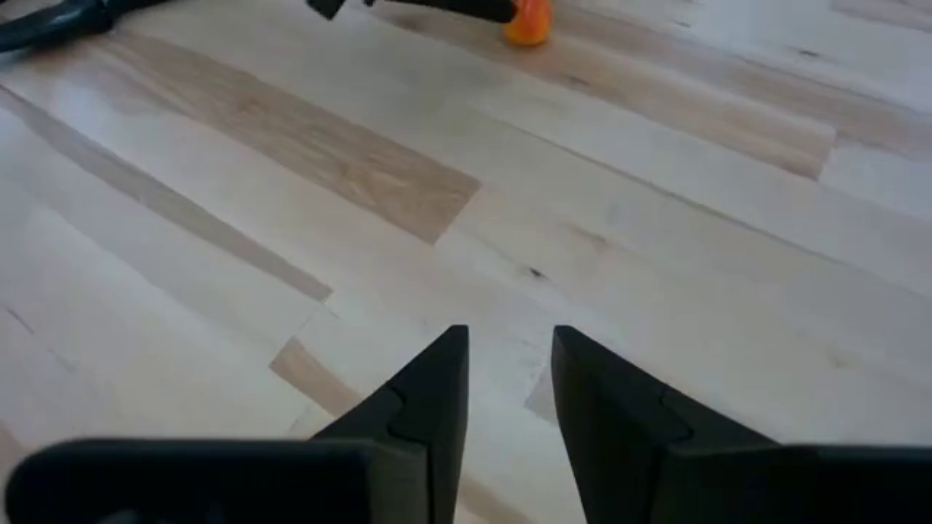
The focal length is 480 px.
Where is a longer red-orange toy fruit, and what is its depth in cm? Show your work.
Location: (529, 28)
Opposite edges: (507, 23), (551, 23)
Size in the image = 551 - 507 = 44 px
True size ≈ 2.8 cm
Depth = focal length * true size / size in the image = 480 * 2.8 / 44 = 30.5 cm
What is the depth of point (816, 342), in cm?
19.6
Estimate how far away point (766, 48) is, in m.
0.292
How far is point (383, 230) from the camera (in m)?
0.234
